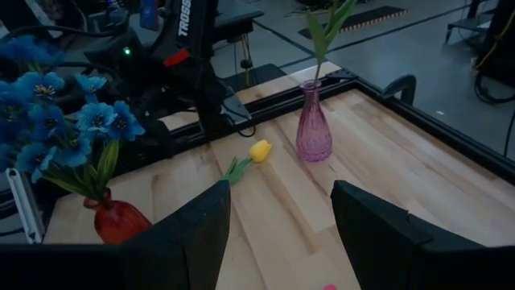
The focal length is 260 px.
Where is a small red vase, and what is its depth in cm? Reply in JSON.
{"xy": [119, 221], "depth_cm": 37.4}
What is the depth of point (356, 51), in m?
2.737
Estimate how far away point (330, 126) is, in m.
0.557
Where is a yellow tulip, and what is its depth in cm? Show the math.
Pixel: (259, 151)
Edge pixels: (252, 159), (268, 143)
Span in pixels = √((268 - 252)² + (159 - 143)²) = 23 px
Real span ≈ 4.5 cm
Depth = focal length · real span / span in pixels = 260 · 4.5 / 23 = 50.9 cm
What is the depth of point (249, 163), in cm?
51.3
